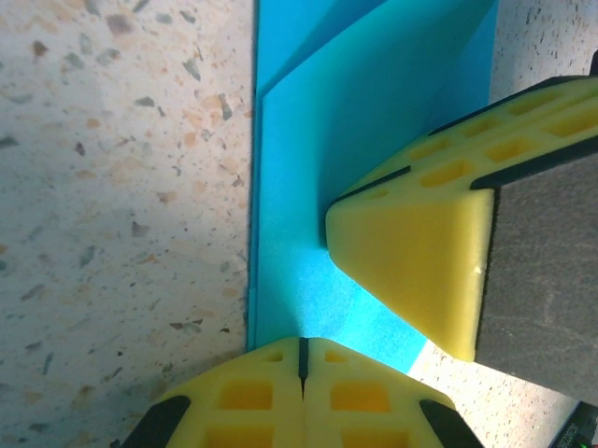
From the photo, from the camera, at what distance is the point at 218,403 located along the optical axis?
6.4 cm

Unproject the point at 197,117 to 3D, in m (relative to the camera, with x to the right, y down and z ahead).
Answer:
(-0.018, -0.019, 0.066)

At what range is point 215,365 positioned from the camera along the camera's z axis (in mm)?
80

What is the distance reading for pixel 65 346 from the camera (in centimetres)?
6.0

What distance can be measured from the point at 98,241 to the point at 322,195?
0.158ft

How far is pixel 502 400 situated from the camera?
21.0 centimetres

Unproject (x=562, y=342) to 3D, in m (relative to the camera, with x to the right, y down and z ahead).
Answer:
(0.047, 0.021, 0.064)

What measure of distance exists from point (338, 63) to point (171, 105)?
39 millimetres

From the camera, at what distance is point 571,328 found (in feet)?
0.204

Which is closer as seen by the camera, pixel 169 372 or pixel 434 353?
pixel 169 372

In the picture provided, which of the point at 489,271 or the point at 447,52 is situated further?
the point at 447,52

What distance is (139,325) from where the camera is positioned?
68 millimetres

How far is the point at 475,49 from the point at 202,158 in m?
0.096

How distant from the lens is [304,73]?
0.250 ft

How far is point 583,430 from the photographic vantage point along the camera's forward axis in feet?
1.128

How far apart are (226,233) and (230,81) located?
30mm

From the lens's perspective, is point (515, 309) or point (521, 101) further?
point (521, 101)

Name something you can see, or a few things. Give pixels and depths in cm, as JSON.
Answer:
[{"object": "paper plane", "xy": [299, 168], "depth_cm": 8.1}]
